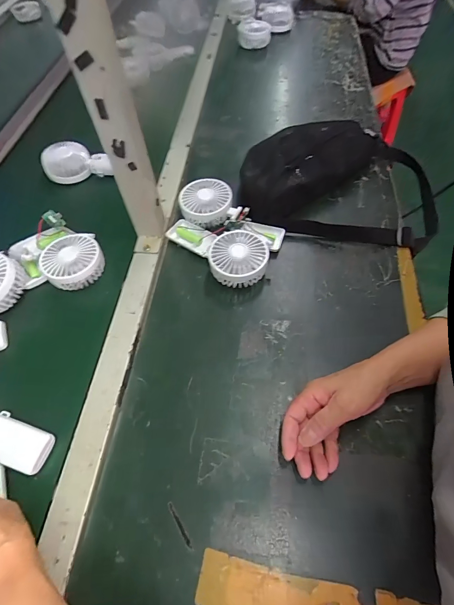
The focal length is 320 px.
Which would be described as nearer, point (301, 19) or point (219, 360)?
point (219, 360)

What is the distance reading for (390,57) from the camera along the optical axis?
43.90 inches

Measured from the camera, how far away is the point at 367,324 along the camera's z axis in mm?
443

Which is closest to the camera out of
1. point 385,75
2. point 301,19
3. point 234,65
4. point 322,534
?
point 322,534

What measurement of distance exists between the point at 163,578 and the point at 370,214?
57.2cm

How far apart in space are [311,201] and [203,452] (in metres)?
0.428

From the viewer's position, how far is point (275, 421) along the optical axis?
38.9 cm

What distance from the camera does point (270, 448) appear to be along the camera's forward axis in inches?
14.70

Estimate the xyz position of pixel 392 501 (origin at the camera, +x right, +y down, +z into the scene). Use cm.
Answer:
(17.7, 21.3, 34.6)

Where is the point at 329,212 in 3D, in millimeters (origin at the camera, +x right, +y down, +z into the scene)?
(177, -157, 559)

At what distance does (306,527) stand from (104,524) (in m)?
0.213

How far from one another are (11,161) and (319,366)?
2.249ft

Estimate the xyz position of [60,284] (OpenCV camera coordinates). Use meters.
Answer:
(-0.249, -0.027, 0.483)

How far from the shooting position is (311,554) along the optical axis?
32.3 centimetres

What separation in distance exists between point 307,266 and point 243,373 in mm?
203

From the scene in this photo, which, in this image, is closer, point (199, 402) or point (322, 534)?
point (322, 534)

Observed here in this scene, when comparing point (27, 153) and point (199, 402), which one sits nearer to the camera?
point (199, 402)

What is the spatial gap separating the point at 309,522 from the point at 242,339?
220mm

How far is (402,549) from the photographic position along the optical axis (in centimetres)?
32.2

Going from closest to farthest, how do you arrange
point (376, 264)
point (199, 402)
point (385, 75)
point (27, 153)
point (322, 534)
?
point (322, 534) → point (199, 402) → point (376, 264) → point (27, 153) → point (385, 75)

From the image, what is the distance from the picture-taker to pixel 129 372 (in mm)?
429

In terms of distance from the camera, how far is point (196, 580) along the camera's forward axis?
31.6cm

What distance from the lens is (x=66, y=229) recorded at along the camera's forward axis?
54.4cm
